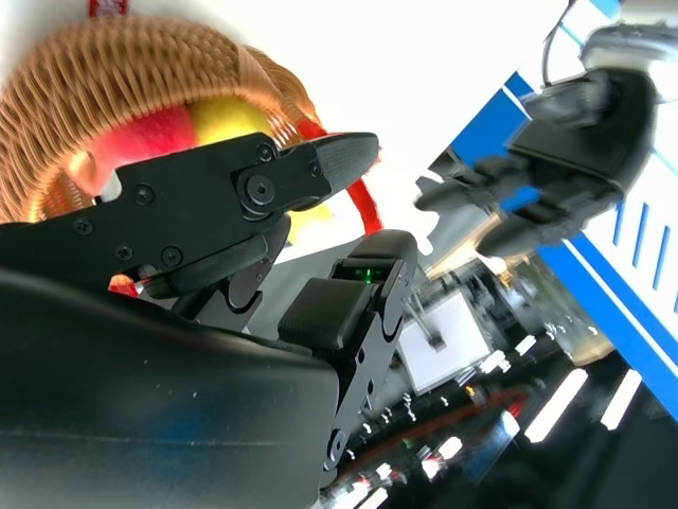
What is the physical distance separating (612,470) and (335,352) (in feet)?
12.607

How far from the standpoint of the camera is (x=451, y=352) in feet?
5.137

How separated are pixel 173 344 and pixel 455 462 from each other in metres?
4.503

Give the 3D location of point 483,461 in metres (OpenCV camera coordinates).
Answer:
(1.304, 1.881, 3.820)

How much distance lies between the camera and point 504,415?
4106 millimetres

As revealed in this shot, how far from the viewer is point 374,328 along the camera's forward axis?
11.4 centimetres

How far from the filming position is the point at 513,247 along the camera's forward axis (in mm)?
269

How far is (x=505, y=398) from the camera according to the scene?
168.37 inches

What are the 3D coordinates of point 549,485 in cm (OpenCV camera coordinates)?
(163.5, 179.6, 326.0)

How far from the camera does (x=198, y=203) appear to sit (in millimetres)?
79

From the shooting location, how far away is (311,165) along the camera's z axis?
0.097 meters

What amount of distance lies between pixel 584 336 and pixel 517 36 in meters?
1.127

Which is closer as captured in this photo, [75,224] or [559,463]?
[75,224]

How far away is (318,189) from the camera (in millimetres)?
100

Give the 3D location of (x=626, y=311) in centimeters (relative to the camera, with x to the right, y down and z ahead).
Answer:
(69.2, 13.0, 100.5)

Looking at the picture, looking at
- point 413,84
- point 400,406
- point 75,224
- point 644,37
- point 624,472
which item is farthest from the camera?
point 400,406

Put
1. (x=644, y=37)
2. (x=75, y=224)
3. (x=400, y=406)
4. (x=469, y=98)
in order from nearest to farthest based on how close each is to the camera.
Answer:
(x=75, y=224), (x=644, y=37), (x=469, y=98), (x=400, y=406)

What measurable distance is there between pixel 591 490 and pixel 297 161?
3.826 m

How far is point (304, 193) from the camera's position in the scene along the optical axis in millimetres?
97

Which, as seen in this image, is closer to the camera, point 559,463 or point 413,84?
point 413,84

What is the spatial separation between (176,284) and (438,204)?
26.7 cm

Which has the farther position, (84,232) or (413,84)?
(413,84)

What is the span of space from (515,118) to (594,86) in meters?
0.884
